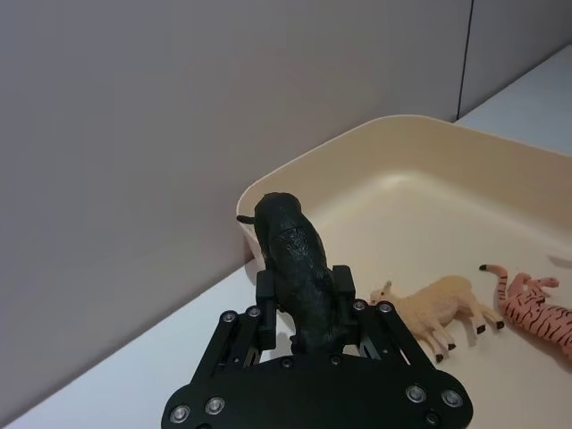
How far does the camera sit from the orange striped tiger toy near [536, 303] in meters?
0.255 metres
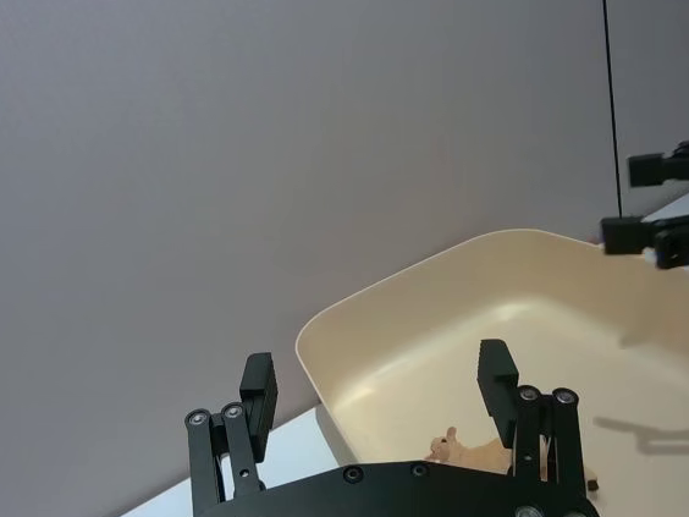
How far does the camera sit from the tan toy near [474, 454] in meters?
0.293 metres
